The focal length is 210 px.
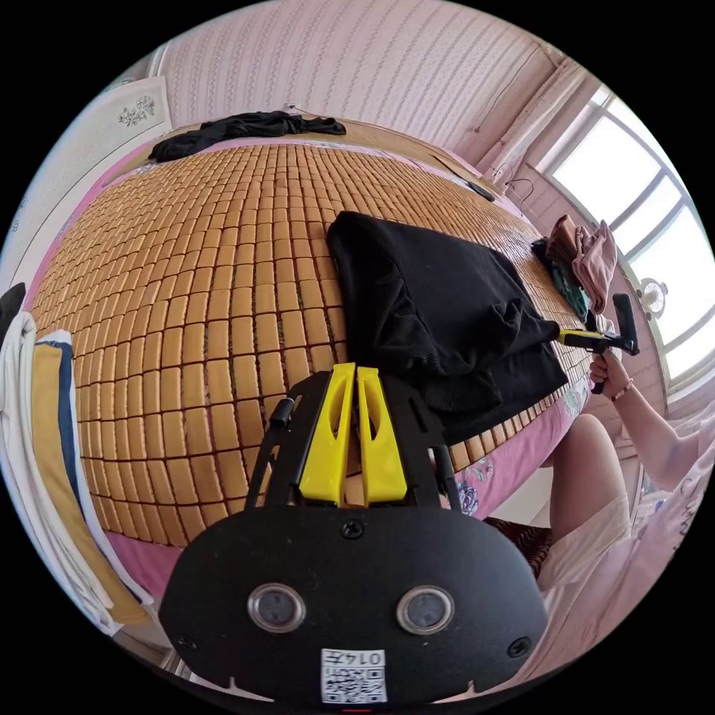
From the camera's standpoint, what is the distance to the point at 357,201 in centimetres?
33.1

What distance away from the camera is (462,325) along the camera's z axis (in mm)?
248

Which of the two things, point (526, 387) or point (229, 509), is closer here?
point (229, 509)

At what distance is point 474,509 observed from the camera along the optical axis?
0.195 metres

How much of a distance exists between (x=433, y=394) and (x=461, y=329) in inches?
3.96

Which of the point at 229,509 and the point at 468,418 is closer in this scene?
the point at 229,509

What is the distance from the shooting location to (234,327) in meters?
0.182

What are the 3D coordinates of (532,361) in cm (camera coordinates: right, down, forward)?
(29.5, -0.6, 28.7)

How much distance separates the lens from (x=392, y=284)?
0.211m

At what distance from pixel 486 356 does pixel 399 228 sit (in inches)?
8.65

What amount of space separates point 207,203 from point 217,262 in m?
0.176

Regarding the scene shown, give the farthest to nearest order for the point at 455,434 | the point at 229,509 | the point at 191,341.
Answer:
1. the point at 455,434
2. the point at 191,341
3. the point at 229,509

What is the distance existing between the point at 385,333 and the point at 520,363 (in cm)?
24.9

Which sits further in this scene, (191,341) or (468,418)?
(468,418)

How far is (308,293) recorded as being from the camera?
0.715 feet

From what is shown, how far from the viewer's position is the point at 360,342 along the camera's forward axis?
0.651ft

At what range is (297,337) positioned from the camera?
197mm

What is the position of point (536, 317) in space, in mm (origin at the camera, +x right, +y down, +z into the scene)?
(347, -93, 320)

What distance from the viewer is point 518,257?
1.669 ft

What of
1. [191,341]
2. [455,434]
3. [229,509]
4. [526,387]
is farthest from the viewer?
[526,387]

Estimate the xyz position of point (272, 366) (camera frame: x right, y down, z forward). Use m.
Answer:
(-0.080, 0.001, 0.183)

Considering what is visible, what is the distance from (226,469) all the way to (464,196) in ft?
3.239

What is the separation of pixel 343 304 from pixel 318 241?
114mm
